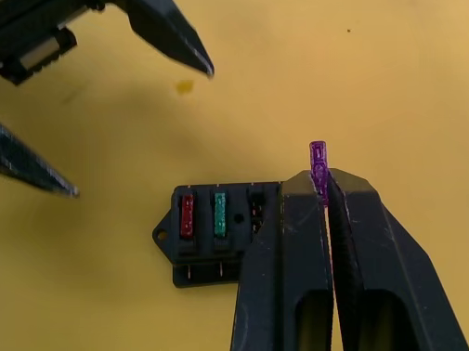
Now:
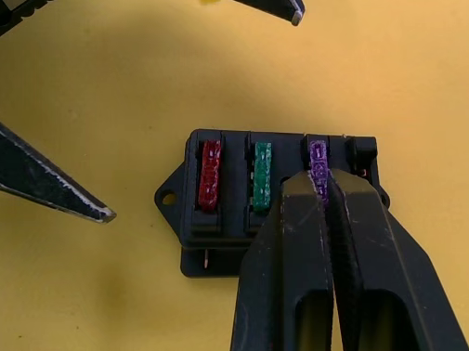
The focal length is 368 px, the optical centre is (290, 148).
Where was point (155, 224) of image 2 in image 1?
[153, 252]
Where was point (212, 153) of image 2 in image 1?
[188, 203]
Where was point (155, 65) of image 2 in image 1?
[148, 141]
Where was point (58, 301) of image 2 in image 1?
[88, 310]
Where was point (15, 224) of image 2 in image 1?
[56, 259]
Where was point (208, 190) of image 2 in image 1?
[186, 226]
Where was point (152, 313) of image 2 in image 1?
[154, 314]
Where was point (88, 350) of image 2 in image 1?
[111, 342]
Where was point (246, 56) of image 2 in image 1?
[212, 129]
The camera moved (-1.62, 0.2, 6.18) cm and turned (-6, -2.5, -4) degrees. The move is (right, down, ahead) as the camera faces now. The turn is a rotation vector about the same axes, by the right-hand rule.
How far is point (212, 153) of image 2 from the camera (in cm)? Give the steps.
Match in image 1: (188, 203)
Lens distortion: small
Corrected for the turn = (188, 203) rotated by (6, 2.5, 4) degrees = (204, 157)
Shift in x = 204 − 212 = -8 px, too small to triangulate
Depth ≈ 11.9 cm
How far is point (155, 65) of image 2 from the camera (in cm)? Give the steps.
Match in image 1: (148, 141)
Lens distortion: small
Corrected for the turn = (148, 141) rotated by (6, 2.5, 4) degrees = (167, 93)
Shift in y = 93 − 65 = 28 px
Pixels from centre = 93 − 148 = -55 px
Depth = (focal length × move down − pixels from centre × move ahead) / shift = (368 × 0.2 − (-55) × 6.18) / 28 = (73.6 − (-339.9)) / 28 = 413.5 / 28 = 14.8 cm
